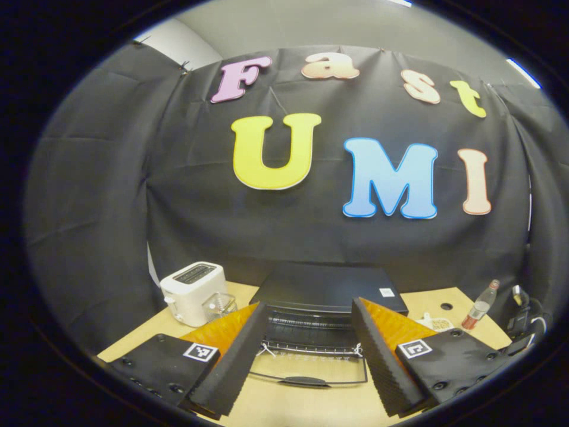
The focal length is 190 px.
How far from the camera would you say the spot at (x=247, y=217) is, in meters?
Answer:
0.708m
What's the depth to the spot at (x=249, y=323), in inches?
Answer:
4.2in
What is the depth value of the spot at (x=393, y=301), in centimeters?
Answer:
32.5cm
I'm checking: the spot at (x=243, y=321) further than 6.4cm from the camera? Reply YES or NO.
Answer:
YES
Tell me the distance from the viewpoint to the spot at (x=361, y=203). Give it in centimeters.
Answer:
60.2cm
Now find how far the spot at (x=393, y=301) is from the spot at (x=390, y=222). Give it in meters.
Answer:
0.343m
